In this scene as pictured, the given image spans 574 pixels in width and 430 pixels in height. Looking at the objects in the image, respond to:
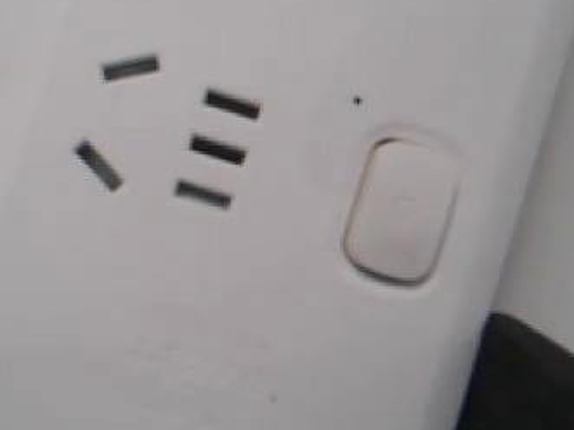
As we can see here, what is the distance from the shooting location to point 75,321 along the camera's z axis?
0.347 ft

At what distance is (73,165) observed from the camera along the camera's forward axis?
107mm

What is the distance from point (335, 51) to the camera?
0.112 meters

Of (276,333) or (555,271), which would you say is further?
(555,271)

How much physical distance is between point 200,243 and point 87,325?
18 mm

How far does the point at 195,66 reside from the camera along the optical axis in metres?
0.109

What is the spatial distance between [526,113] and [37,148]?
0.065 meters

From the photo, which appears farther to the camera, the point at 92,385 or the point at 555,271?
the point at 555,271

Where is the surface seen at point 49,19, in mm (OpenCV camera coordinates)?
(-31, -25, 107)

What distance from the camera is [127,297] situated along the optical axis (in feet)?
0.351

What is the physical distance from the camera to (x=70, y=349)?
0.347 ft

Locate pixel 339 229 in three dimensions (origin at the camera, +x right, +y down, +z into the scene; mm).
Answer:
(7, 2, 112)

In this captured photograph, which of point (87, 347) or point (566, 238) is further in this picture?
point (566, 238)

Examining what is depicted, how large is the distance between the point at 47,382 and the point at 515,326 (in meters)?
0.062

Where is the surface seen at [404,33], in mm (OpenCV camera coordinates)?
(15, -24, 114)

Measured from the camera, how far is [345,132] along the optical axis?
0.112 m

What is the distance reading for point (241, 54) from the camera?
0.362ft

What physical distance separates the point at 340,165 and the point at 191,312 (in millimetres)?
27

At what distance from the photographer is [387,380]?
0.369ft

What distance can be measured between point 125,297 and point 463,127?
0.049 m

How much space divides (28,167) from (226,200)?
0.026 metres
